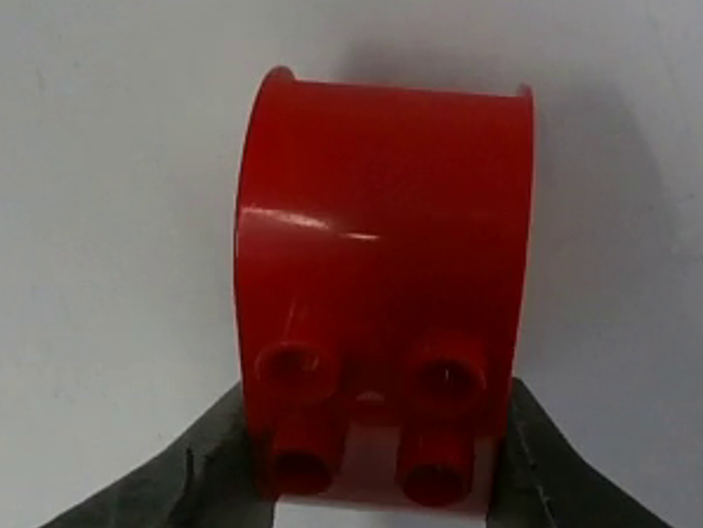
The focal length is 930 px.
Which has the larger distance to the camera, the spot at (522, 387) or the spot at (274, 206)?
Answer: the spot at (522, 387)
Which lies at the greater depth: the spot at (598, 411) or the spot at (567, 463)?
Answer: the spot at (598, 411)
Taking the red lego seen at (385, 262) as the closer one, how much farther is the spot at (447, 8) (centimetres)? Roughly is fine.
Answer: 2 cm
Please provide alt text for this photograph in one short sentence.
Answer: A curved red plastic toy brick with hollow studs sits between dark gripper fingers.
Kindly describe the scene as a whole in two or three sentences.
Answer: A glossy red plastic piece with a curved body and four hollow round studs is seen close up. Dark gripper fingers appear on either side of its lower end. The background is a plain, pale grey surface with a soft shadow to the right.
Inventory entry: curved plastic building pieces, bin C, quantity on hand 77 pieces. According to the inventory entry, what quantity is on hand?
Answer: 77 pieces
Tell me the distance from the camera to the spot at (357, 375). Measure in centimetres. Roughly is fine.
Answer: 11 cm
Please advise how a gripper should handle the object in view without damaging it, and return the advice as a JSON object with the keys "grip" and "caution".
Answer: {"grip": "Hold it by two opposite sides with light, even pressure.", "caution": "Avoid squeezing hard enough to bend the thin curved wall, and allow for the smooth surface slipping."}
